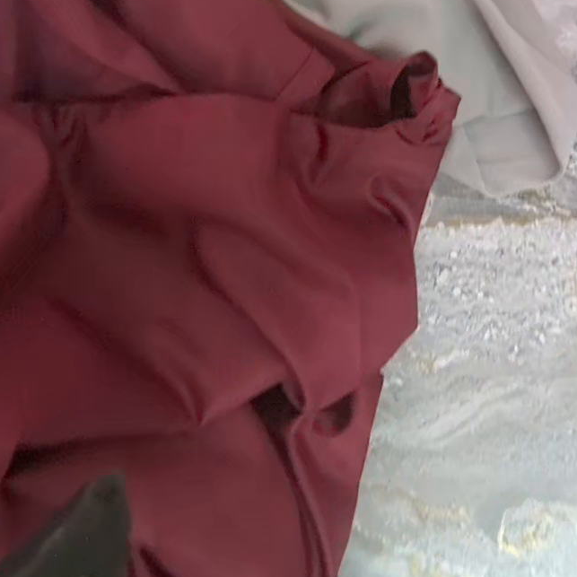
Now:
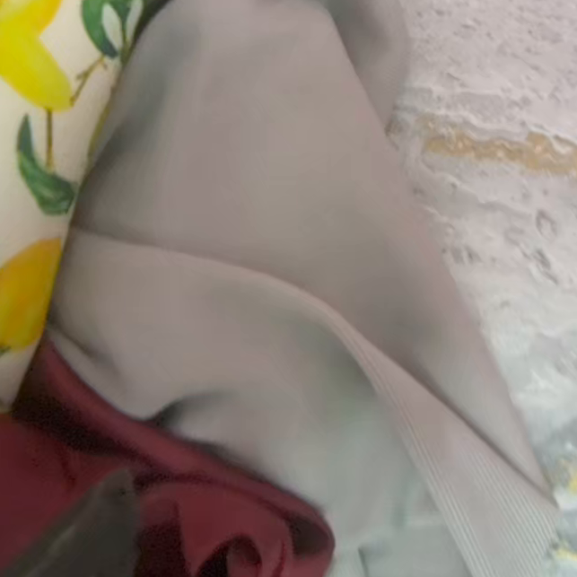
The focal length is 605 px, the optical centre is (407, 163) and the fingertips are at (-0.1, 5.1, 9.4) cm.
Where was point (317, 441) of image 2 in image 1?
[446, 48]
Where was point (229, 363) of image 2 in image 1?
out of view
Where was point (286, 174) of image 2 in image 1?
out of view
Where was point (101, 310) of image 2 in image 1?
out of view
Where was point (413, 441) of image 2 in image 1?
[506, 45]
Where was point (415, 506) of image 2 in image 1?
[499, 101]
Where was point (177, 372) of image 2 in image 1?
out of view
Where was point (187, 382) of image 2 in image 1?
[373, 3]
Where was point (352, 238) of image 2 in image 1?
out of view
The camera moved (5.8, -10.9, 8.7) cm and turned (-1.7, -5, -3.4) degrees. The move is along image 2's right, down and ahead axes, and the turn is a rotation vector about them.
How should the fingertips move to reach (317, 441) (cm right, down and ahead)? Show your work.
Same point in image 1: (446, 48)
Lens distortion: small
Without the rotation = (446, 48) rotated by (1.7, 5, 3.4) degrees = (507, 32)
Disparity in y = 32 - 441 = -409 px
Pixels from centre = 32 - 163 = -131 px
Depth = (focal length · move down - pixels from centre · move ahead) / disparity = (605 · (-10.9) - (-131) · 8.7) / (-409) = (-6594.5 - (-1139.7)) / (-409) = -5454.8 / (-409) = 13.3 cm
Right of the camera ≈ -2.0 cm
Down from the camera ≈ 5.7 cm
Offset = (right, down, depth) - fingertips = (-2.0, 5.7, 13.3) - (-0.1, 5.1, 9.4) = (-1.9, 0.6, 3.9) cm
Is that point where the fingertips would close? no
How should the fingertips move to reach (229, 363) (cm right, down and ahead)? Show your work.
Same point in image 1: out of view, so can't triangulate
Depth by eye ≈ 13.7 cm
Right of the camera ≈ -4.0 cm
Down from the camera ≈ 4.2 cm
Offset = (right, down, depth) - fingertips = (-4.0, 4.2, 13.7) - (-0.1, 5.1, 9.4) = (-3.9, -0.9, 4.3) cm
Is that point where the fingertips would close? no
